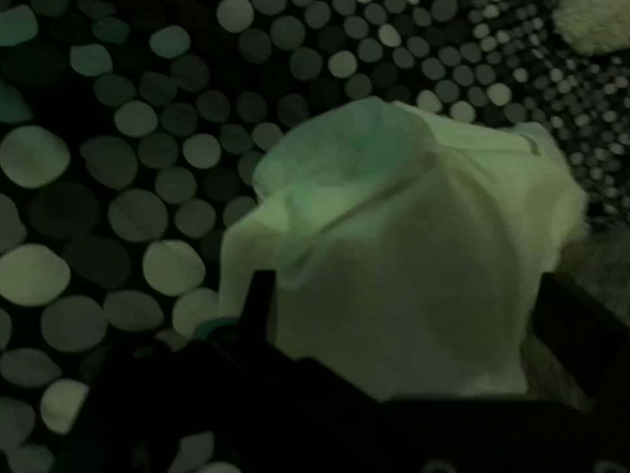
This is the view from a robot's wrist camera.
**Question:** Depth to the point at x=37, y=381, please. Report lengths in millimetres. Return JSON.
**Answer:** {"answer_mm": 344}

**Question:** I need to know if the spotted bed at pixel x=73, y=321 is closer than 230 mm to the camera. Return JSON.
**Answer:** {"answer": false}

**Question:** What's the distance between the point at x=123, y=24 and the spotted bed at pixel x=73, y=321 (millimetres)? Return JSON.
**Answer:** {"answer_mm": 231}

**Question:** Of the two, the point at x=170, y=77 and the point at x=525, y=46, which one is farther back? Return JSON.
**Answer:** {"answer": "point at x=525, y=46"}

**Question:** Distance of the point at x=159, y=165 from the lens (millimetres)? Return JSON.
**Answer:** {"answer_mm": 373}

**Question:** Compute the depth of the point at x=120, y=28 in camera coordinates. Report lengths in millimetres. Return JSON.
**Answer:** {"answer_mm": 379}

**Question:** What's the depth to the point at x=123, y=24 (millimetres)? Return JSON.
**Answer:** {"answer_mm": 380}

